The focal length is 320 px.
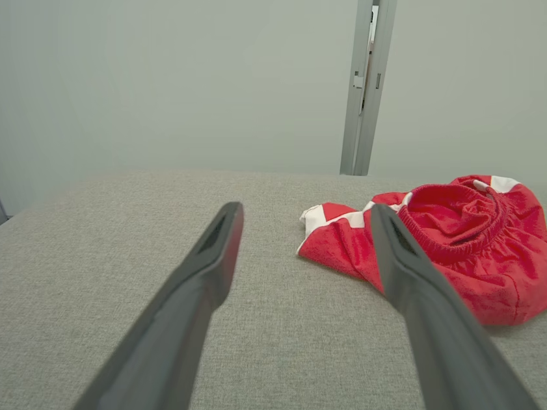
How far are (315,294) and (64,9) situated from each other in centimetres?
82.1

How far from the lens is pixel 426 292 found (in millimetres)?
72

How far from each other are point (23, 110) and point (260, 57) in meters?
0.615

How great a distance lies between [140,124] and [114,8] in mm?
257

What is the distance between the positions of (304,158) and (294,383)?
2.181 ft

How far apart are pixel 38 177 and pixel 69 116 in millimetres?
220

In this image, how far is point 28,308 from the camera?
27.6 centimetres

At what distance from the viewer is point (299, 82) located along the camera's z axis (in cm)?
74.2

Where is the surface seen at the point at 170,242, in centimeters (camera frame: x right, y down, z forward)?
(-11.0, 4.0, 34.9)

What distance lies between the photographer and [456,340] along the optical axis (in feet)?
0.199

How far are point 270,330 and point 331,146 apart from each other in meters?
0.633

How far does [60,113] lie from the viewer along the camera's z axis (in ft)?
2.659

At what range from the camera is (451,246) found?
25.1 centimetres

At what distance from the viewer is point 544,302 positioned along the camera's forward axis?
0.789 ft

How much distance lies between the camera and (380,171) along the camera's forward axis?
83.6 cm

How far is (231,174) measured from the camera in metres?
0.513

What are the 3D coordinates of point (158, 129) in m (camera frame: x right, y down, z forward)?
(-0.291, -0.193, 0.818)

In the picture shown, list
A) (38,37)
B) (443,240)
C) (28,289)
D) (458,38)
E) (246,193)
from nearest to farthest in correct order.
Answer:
1. (443,240)
2. (28,289)
3. (246,193)
4. (458,38)
5. (38,37)

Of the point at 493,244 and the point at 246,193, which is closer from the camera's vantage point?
the point at 493,244

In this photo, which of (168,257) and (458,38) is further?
(458,38)

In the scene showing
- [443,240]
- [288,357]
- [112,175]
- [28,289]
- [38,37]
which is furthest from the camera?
[38,37]

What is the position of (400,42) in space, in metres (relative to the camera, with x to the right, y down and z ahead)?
(0.285, -0.367, 0.682)

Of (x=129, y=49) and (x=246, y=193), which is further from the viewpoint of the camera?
(x=129, y=49)
